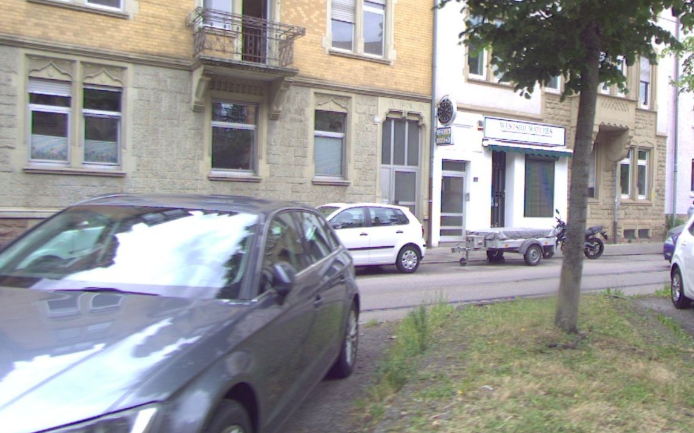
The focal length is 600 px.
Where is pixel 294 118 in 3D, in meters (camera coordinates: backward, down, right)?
(-15.91, -2.49, -1.34)

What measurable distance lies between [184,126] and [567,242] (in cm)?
1127

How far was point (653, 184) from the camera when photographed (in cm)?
2320

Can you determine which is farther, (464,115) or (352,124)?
(464,115)

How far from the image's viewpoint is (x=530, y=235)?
1455 centimetres

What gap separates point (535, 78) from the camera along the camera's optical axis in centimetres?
528

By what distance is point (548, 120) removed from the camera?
20343mm

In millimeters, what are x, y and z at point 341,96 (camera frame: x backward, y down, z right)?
(-16632, -3218, -119)

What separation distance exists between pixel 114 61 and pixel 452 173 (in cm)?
1032

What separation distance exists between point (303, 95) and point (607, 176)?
1265 cm

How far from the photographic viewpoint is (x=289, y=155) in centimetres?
1589

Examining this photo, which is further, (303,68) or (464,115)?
(464,115)

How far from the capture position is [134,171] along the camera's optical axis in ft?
46.5

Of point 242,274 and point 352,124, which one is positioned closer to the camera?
point 242,274

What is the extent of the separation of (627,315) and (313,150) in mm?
11218

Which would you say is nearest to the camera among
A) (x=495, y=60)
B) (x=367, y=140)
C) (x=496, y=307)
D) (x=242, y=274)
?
(x=242, y=274)

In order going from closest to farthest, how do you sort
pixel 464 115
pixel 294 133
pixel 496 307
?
pixel 496 307 < pixel 294 133 < pixel 464 115

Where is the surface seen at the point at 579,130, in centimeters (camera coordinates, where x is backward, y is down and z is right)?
(-515, -74, 208)

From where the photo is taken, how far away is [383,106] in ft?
56.2

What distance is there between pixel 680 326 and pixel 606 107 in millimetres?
15427

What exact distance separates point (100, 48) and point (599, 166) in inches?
674

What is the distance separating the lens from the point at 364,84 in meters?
16.8

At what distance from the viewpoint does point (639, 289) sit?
9432 millimetres
